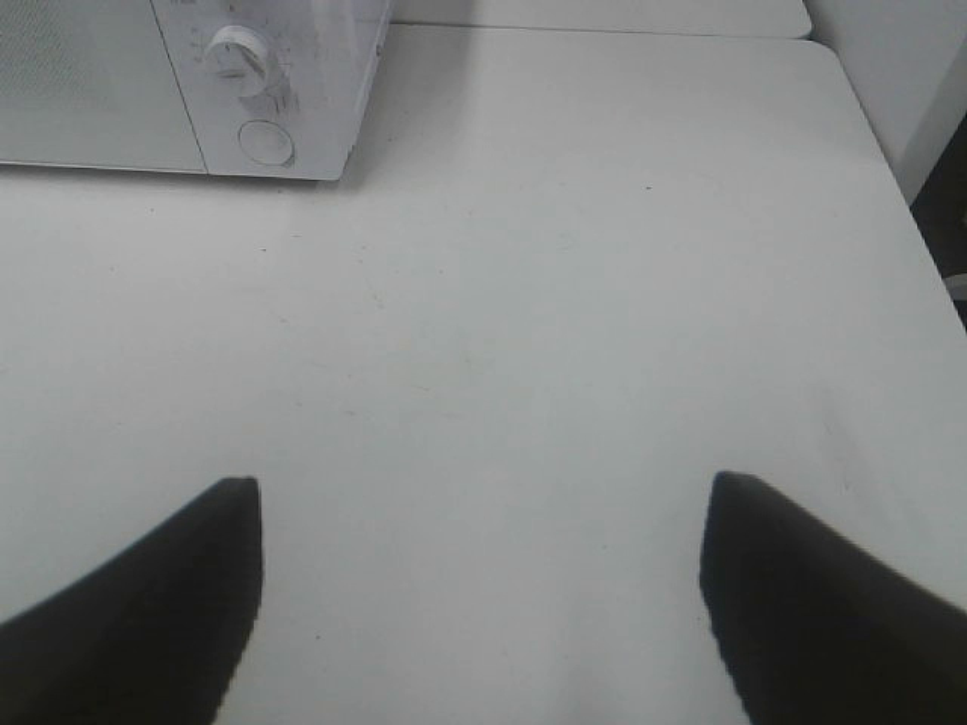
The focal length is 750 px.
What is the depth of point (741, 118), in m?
0.609
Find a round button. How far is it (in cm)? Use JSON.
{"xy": [266, 142], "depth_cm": 50.1}
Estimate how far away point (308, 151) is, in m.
0.505
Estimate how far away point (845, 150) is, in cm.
58.5
